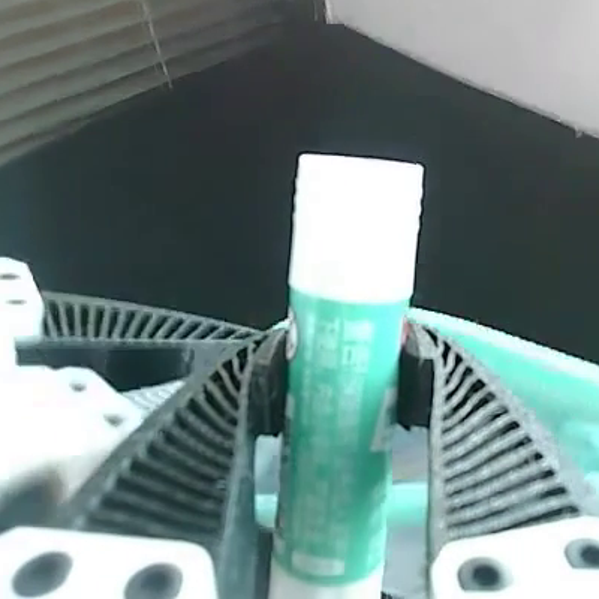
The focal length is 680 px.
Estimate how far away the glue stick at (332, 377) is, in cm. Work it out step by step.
Real size ≈ 1.9 cm
Edges: (288, 375), (396, 382)
Size in pixels = √((396 − 288)² + (382 − 375)²) = 108 px
Depth = focal length × real size / size in pixels = 680 × 1.9 / 108 = 12.0 cm
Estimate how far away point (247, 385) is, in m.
0.112
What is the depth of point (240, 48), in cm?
79.5
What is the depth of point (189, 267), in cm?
52.3
